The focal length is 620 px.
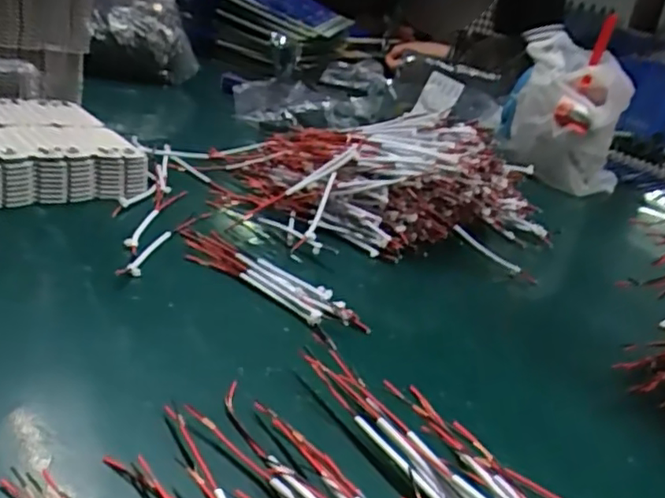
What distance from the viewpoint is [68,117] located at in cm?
60.5

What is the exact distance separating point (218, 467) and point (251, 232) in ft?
0.889

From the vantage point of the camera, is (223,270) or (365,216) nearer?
(223,270)

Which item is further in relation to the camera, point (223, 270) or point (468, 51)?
point (468, 51)

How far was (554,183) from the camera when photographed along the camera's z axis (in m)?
0.850

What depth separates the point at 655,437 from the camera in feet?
1.265

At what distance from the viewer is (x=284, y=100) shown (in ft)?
2.862

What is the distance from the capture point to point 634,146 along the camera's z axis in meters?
1.046

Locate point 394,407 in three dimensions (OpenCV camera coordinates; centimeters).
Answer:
(3.3, 8.5, 33.5)

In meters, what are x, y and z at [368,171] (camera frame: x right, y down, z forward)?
(0.033, -0.071, 0.565)

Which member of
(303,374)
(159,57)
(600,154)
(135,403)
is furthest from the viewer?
(159,57)

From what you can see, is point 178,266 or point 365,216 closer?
point 178,266

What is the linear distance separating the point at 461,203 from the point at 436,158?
1.94 inches

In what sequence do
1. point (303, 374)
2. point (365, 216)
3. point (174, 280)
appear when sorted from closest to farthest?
point (303, 374) → point (174, 280) → point (365, 216)

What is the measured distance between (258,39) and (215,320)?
2.726 feet

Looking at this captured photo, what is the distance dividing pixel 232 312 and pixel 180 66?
26.14 inches

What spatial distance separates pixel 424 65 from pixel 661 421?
58.7cm

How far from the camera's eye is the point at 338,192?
56.1 cm

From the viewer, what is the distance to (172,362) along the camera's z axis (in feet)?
1.192

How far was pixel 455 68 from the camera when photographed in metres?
0.804

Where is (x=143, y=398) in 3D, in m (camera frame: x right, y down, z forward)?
(-0.099, 0.078, 0.326)

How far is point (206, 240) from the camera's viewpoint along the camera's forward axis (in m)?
0.496

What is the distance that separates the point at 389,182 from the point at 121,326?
26.9cm
